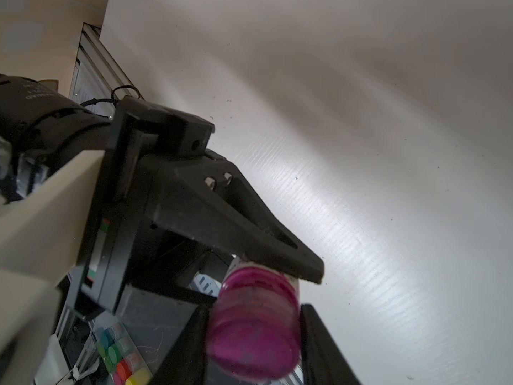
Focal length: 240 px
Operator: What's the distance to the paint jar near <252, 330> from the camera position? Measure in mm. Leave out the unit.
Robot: 80
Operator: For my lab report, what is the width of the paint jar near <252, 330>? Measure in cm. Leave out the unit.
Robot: 3.2
